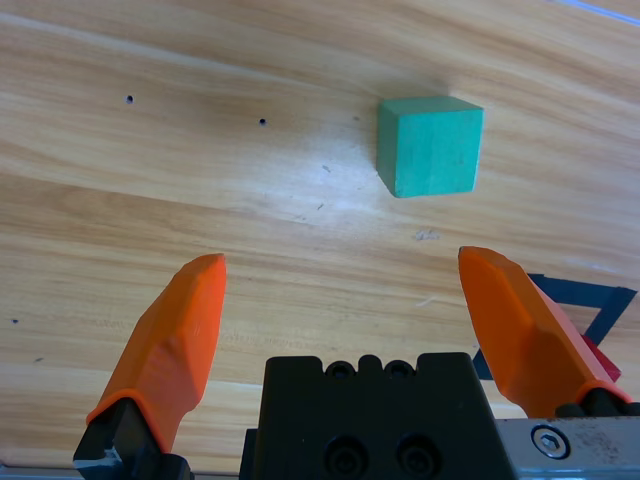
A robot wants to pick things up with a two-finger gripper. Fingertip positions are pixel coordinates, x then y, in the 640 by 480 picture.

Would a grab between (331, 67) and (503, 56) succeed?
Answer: No

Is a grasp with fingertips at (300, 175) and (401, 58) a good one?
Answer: No

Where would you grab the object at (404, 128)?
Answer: [[345, 127], [485, 156]]

